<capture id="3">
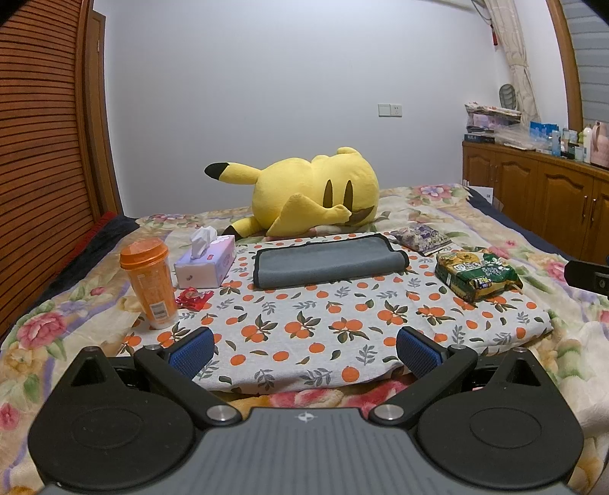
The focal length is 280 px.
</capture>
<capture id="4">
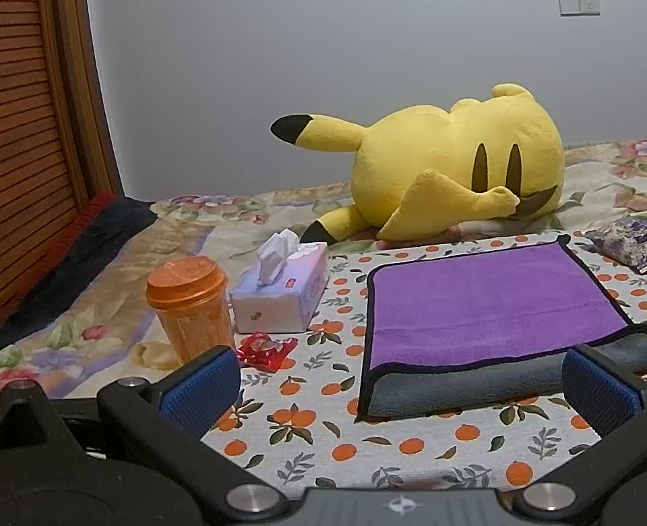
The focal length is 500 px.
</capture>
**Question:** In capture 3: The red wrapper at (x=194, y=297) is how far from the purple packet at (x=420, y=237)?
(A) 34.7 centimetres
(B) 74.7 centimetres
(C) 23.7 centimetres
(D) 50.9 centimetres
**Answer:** (D)

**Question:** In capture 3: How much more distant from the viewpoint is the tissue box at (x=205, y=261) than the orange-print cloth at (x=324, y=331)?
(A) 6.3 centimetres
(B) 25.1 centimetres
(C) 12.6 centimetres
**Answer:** (C)

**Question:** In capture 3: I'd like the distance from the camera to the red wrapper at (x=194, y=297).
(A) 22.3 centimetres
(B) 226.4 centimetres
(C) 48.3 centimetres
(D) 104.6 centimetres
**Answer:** (C)

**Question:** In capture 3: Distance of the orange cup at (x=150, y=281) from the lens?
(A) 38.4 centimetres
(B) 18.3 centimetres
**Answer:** (A)

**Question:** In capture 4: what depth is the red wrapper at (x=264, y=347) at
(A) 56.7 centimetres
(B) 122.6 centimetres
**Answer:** (A)

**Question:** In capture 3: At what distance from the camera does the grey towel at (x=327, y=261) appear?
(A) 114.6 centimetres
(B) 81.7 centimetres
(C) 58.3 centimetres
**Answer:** (C)

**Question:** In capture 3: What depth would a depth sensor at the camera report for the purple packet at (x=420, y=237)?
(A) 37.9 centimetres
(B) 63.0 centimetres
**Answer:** (B)

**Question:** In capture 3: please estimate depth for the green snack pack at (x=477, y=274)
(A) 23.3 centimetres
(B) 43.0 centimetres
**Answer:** (B)

